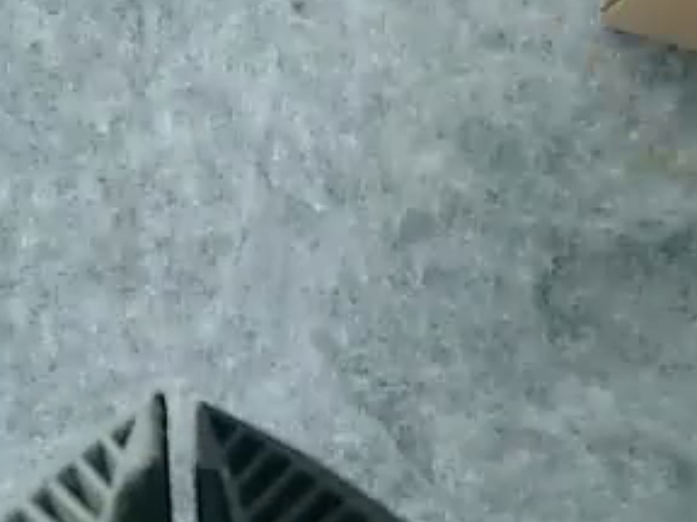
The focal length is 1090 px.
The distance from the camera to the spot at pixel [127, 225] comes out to 0.24 meters.
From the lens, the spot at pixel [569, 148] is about 0.25 meters away.
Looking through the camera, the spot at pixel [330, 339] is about 0.24 meters away.
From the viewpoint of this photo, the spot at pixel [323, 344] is 0.24 meters away.
